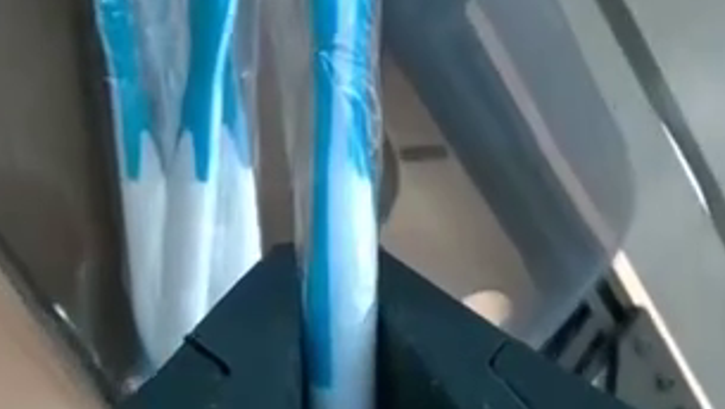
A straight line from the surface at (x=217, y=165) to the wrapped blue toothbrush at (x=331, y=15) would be four inches long.
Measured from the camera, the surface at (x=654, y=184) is sixty-eight inches away.
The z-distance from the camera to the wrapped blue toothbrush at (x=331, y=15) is four inches.
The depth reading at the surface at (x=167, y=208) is seven inches.
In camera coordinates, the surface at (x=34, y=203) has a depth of eight inches.
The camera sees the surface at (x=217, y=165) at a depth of seven inches.
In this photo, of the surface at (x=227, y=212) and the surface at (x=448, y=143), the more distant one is the surface at (x=448, y=143).
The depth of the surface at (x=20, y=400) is eight inches.
